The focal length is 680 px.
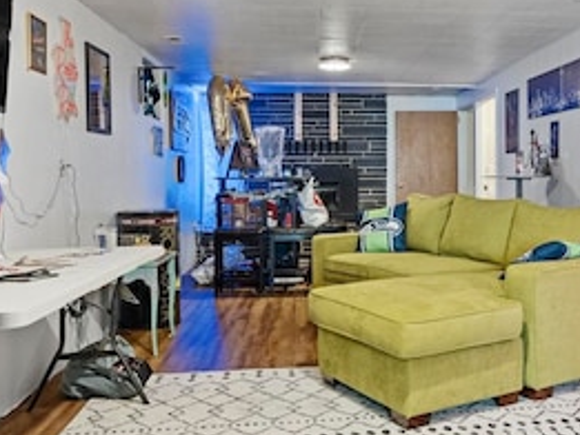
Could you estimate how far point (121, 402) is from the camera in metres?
3.57

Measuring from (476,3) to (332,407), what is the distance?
271cm

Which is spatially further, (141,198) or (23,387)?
(141,198)

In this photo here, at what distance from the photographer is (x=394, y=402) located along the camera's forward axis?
9.96 feet

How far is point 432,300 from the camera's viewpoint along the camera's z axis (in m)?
3.21

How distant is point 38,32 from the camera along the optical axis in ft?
12.6

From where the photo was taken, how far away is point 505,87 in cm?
686

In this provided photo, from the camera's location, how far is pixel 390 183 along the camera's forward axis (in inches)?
354

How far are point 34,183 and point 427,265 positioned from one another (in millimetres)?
2563

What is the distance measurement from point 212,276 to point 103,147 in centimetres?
261

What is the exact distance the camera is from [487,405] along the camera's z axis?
10.6 ft

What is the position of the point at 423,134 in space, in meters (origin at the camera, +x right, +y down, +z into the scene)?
(1.83, -1.13, 8.95)

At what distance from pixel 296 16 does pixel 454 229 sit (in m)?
2.02

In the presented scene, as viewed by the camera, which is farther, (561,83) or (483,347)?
(561,83)

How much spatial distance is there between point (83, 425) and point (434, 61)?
4.70m

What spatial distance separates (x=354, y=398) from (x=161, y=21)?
306cm

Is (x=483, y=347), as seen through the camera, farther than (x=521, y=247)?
No

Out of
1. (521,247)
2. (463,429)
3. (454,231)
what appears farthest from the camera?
(454,231)

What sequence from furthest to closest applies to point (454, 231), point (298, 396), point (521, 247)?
point (454, 231) > point (521, 247) > point (298, 396)

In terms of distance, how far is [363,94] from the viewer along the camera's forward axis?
882 cm

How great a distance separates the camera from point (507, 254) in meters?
4.57

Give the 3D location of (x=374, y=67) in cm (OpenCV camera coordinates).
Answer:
(91, -157, 699)

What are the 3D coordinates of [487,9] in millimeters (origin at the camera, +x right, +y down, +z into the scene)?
(1357, -1419, 4437)
